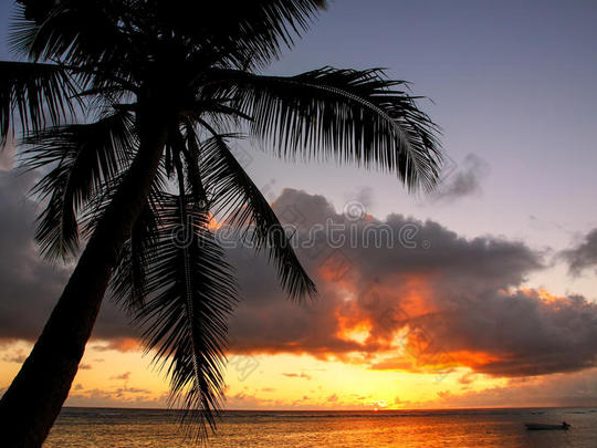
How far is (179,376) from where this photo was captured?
4.53 m

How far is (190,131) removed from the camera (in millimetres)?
4748

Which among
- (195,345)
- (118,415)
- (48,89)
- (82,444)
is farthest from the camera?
(118,415)

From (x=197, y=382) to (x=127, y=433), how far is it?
40.7m

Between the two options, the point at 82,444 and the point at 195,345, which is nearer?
the point at 195,345

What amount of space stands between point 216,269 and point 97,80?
2243 mm

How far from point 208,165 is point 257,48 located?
5.06 feet

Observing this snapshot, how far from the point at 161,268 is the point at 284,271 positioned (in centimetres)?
146

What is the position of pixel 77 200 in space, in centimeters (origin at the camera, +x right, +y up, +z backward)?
(-253, 27, -487)

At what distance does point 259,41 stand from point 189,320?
294cm

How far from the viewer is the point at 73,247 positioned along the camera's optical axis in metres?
5.35

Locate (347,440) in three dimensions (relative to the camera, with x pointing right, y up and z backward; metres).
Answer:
(3.72, -16.38, -32.02)

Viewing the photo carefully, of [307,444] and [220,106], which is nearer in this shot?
[220,106]

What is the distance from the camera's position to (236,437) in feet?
112

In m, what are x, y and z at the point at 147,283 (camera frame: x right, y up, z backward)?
(-1.63, -0.65, -4.59)

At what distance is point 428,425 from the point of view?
56.9 metres

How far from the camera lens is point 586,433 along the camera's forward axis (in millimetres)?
40953

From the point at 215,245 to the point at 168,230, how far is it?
0.53 metres

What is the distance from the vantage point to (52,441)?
28417 mm

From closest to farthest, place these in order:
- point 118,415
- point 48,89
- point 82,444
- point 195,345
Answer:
1. point 48,89
2. point 195,345
3. point 82,444
4. point 118,415

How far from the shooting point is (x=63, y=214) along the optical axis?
4.86 m

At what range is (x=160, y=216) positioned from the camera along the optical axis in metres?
4.72

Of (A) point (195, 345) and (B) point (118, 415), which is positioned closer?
(A) point (195, 345)
